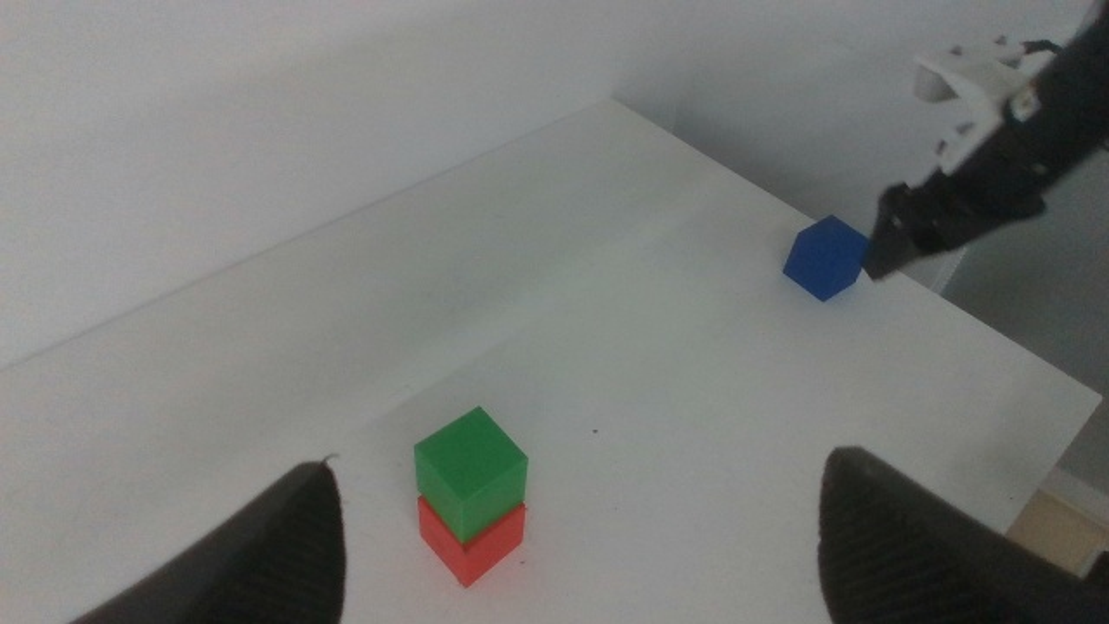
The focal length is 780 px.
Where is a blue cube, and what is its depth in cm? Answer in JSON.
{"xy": [825, 257], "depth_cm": 71.4}
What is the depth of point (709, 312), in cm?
71.6
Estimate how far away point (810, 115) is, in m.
0.93
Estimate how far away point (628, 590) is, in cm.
53.4
